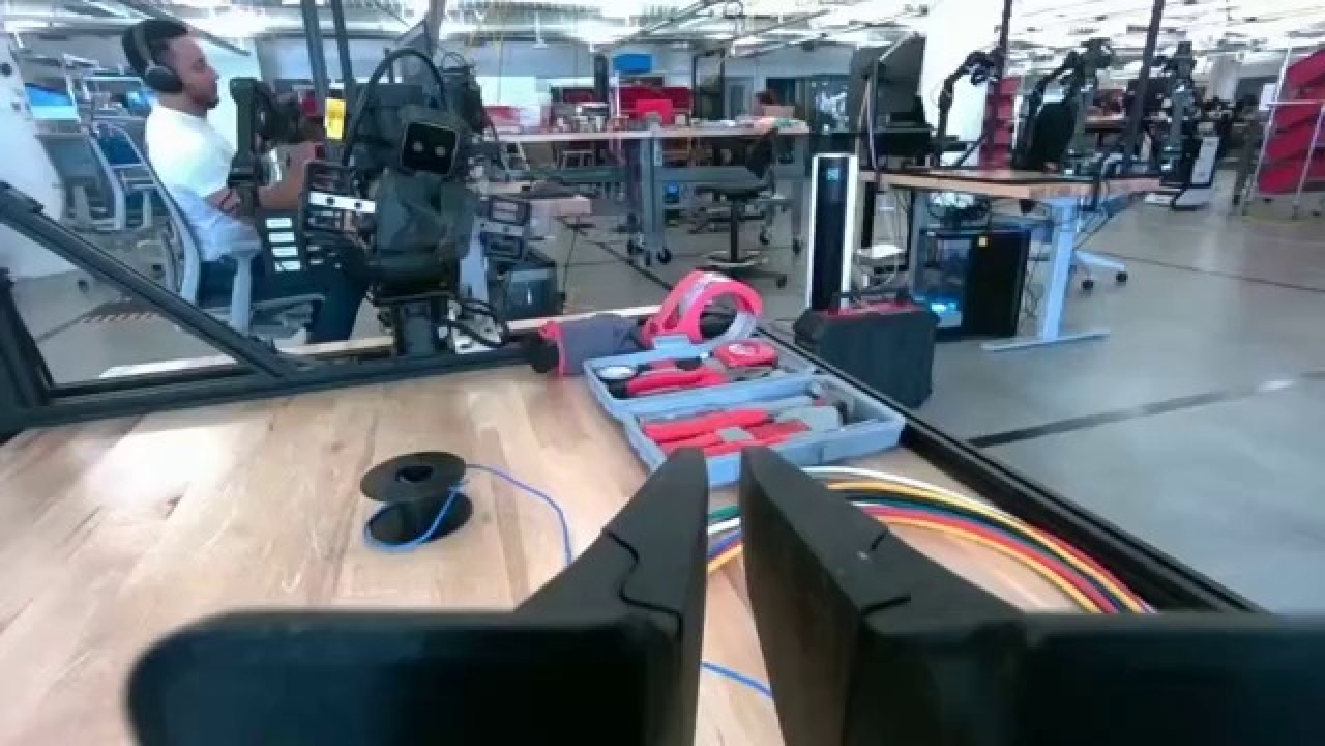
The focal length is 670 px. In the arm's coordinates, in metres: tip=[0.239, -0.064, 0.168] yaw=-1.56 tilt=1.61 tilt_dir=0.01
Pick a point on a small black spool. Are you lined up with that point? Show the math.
Small black spool: pixel (410, 479)
Where the gripper would land if lowered straight down: below the image
Error right in the image ~ -0.180 m
Error up in the image ~ 0.308 m
Image right, in the arm's axes = (cos(yaw), sin(yaw)) = (cos(-1.56), sin(-1.56)) = (0.011, -1.000)
Image up, in the arm's axes = (-sin(yaw), cos(yaw)) = (1.000, 0.011)
Move = error right * image right + error up * image up = -0.180 * (0.011, -1.000) + 0.308 * (1.000, 0.011) = (0.306, 0.183) m
Goal = tip + move = (0.239, -0.064) + (0.306, 0.183) = (0.545, 0.119) m
Distance to move = sqrt(0.306**2 + 0.183**2) = 0.357 m
Lined up (within 0.02 m)? 0.357 >= 0.02, so no
